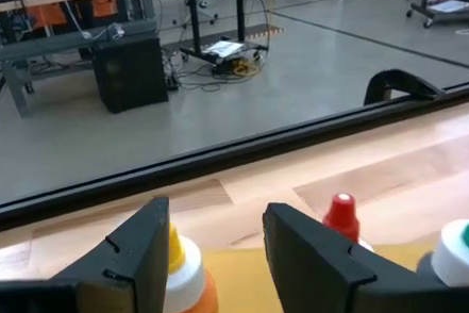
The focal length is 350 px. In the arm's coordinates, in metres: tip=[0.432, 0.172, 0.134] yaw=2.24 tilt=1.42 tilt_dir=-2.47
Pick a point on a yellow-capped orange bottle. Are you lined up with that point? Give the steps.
Yellow-capped orange bottle: at (186, 284)
Going straight down, the gripper lands at: (218, 302)
Error right in the image ≈ -0.012 m
Error up in the image ≈ -0.004 m
Image right, in the arm's axes = (cos(yaw), sin(yaw)) = (cos(2.24), sin(2.24)) = (-0.620, 0.784)
Image up, in the arm's axes = (-sin(yaw), cos(yaw)) = (-0.784, -0.620)
Move = error right * image right + error up * image up = -0.012 * (-0.620, 0.784) + (-0.004) * (-0.784, -0.620) = (0.011, -0.007) m
Goal = tip + move = (0.432, 0.172) + (0.011, -0.007) = (0.443, 0.165) m
Length of the move = sqrt(0.011^2 + (-0.007)^2) = 0.013 m
Lined up (within 0.02 m)? 0.013 < 0.02, so yes
